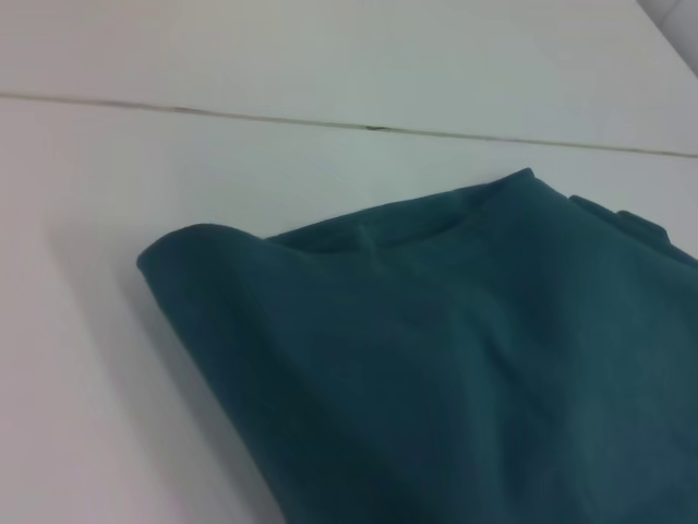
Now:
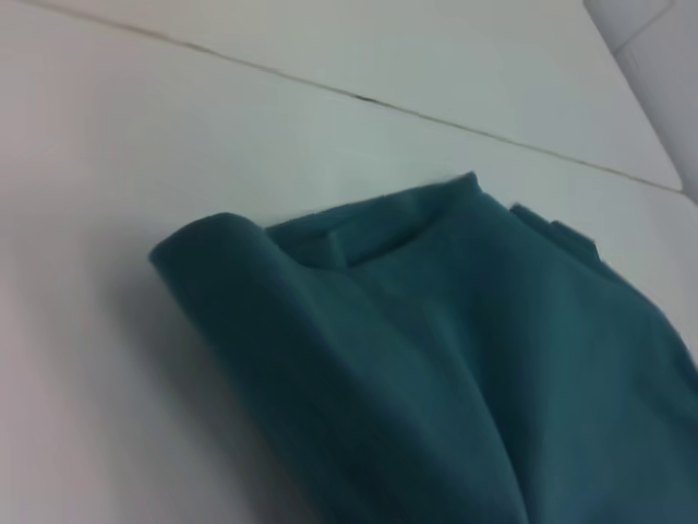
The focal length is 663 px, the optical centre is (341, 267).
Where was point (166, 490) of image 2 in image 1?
out of view
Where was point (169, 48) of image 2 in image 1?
[138, 117]
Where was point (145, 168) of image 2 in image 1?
[115, 255]
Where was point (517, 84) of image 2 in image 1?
[545, 76]
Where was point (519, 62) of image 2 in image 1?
[545, 51]
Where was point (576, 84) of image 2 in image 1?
[615, 62]
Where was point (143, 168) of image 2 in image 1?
[112, 256]
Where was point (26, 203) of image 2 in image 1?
out of view
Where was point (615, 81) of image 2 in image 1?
[661, 49]
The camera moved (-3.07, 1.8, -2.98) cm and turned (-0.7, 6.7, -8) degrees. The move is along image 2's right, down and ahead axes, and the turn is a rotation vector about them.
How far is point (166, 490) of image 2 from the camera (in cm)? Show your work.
Same point in image 1: out of view, so can't triangulate
Depth by eye ~ 20.2 cm
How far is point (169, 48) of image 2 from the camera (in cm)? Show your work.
Same point in image 1: (138, 117)
Lens distortion: small
Corrected for the turn = (138, 117) rotated by (0.7, -6.7, 8) degrees = (74, 68)
Disparity in x = 74 - 169 = -95 px
Pixels from centre = 74 - 341 = -267 px
Depth = (focal length * move right - pixels from centre * move ahead) / disparity = (663 * (-3.07) - (-267) * (-2.98)) / (-95) = (-2035.41 - 795.66) / (-95) = -2831.07 / (-95) = 29.8 cm
